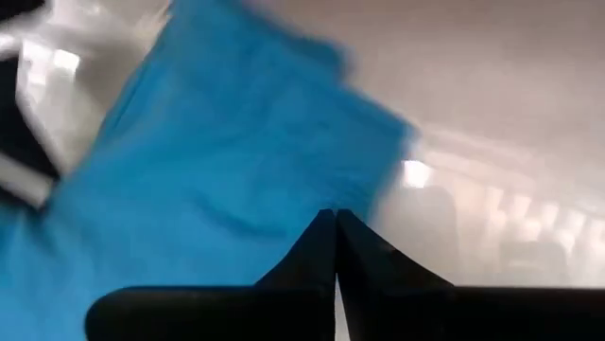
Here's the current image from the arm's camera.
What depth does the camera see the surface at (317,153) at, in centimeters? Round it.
15 cm
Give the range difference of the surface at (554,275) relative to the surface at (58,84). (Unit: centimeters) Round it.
-9 cm
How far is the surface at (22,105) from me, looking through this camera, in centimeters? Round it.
17 cm
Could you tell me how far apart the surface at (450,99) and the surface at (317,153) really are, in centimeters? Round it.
6 cm
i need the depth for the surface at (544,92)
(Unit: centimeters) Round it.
12 cm
